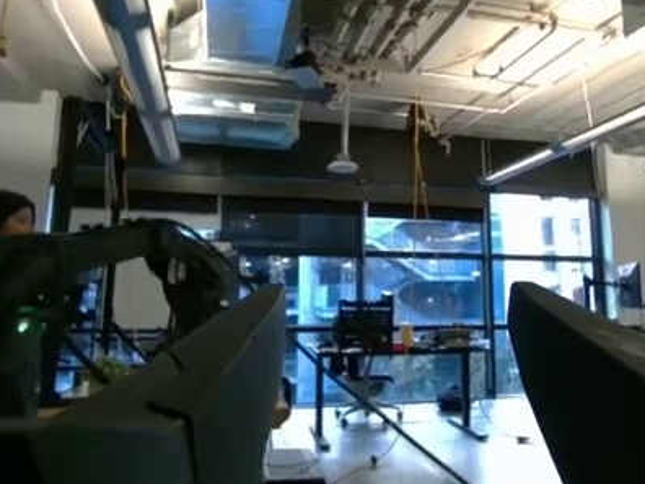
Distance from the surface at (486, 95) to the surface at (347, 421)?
2.91 meters

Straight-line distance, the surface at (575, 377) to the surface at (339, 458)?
3.80 meters

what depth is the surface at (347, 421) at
4.45 meters

